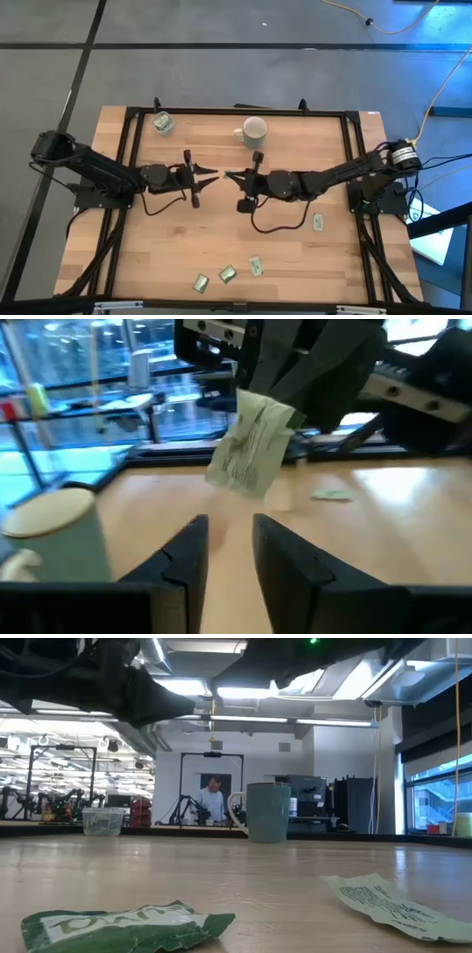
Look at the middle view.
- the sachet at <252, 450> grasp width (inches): 1
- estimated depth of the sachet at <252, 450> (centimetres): 13
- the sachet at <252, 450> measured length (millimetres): 49
